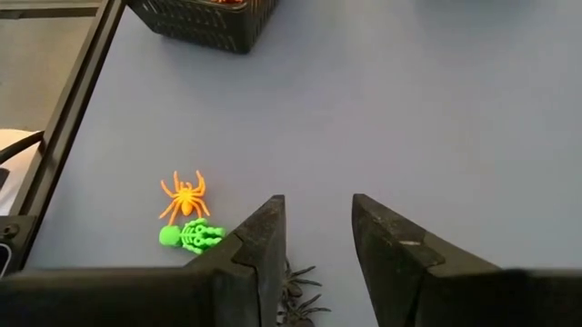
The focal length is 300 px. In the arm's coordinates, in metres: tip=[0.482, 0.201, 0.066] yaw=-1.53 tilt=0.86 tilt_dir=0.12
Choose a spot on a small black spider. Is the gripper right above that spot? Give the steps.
Small black spider: at (292, 281)
Spot straight below the gripper: (318, 248)
Gap right in the image: about -0.015 m
Gap up in the image: about -0.016 m
Image right, in the arm's axes = (cos(yaw), sin(yaw)) = (cos(-1.53), sin(-1.53)) = (0.041, -0.999)
Image up, in the arm's axes = (-sin(yaw), cos(yaw)) = (0.999, 0.041)
Move = gap right * image right + gap up * image up = -0.015 * (0.041, -0.999) + (-0.016) * (0.999, 0.041) = (-0.017, 0.014) m
New position = tip + move = (0.482, 0.201) + (-0.017, 0.014) = (0.465, 0.215) m
Distance to move = sqrt((-0.017)^2 + 0.014^2) = 0.022 m
Lined up (within 0.02 m)? 0.022 >= 0.02, so no
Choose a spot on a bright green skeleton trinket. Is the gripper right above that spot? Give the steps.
Bright green skeleton trinket: at (198, 236)
Spot straight below the gripper: (318, 248)
Gap right in the image: about -0.065 m
Gap up in the image: about 0.005 m
Image right, in the arm's axes = (cos(yaw), sin(yaw)) = (cos(-1.53), sin(-1.53)) = (0.041, -0.999)
Image up, in the arm's axes = (-sin(yaw), cos(yaw)) = (0.999, 0.041)
Move = gap right * image right + gap up * image up = -0.065 * (0.041, -0.999) + 0.005 * (0.999, 0.041) = (0.002, 0.065) m
New position = tip + move = (0.482, 0.201) + (0.002, 0.065) = (0.484, 0.266) m
Distance to move = sqrt(0.002^2 + 0.065^2) = 0.065 m
Lined up (within 0.02 m)? 0.065 >= 0.02, so no
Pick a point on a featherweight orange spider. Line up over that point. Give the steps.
Featherweight orange spider: at (186, 196)
Spot straight below the gripper: (318, 248)
Gap right in the image: about -0.076 m
Gap up in the image: about 0.029 m
Image right, in the arm's axes = (cos(yaw), sin(yaw)) = (cos(-1.53), sin(-1.53)) = (0.041, -0.999)
Image up, in the arm's axes = (-sin(yaw), cos(yaw)) = (0.999, 0.041)
Move = gap right * image right + gap up * image up = -0.076 * (0.041, -0.999) + 0.029 * (0.999, 0.041) = (0.026, 0.077) m
New position = tip + move = (0.482, 0.201) + (0.026, 0.077) = (0.508, 0.278) m
Distance to move = sqrt(0.026^2 + 0.077^2) = 0.081 m
Lined up before moving (within 0.02 m)? 0.081 >= 0.02, so no
